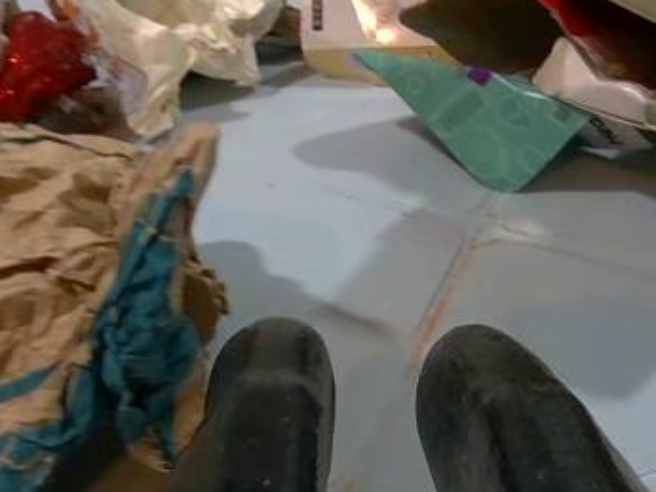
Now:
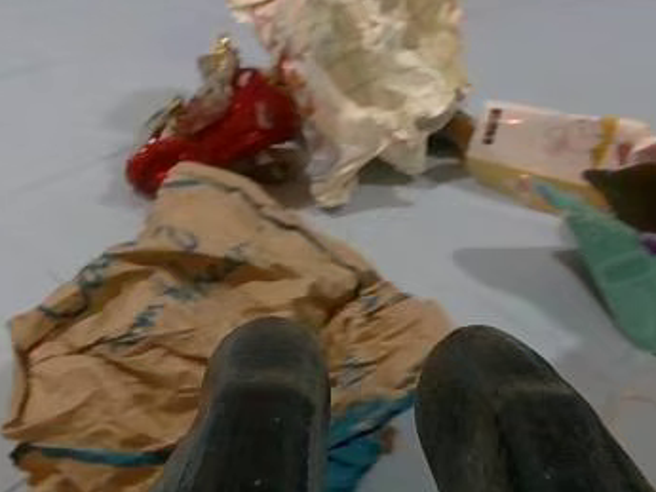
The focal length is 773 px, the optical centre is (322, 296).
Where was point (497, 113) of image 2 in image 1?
out of view
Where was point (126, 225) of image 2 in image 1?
out of view
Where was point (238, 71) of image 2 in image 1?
[12, 17]
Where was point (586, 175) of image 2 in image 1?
[405, 25]
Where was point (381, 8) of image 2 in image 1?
out of view
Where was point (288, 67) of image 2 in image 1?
out of view
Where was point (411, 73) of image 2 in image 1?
out of view
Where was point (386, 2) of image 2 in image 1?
out of view
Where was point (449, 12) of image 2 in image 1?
out of view
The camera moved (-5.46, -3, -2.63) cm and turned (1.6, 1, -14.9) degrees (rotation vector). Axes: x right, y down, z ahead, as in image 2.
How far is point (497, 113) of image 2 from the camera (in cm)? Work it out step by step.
In image 1: out of view, so can't triangulate
Estimated depth ~ 34.7 cm
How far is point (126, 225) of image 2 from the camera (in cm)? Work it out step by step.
In image 1: out of view, so can't triangulate
Estimated depth ~ 28.5 cm
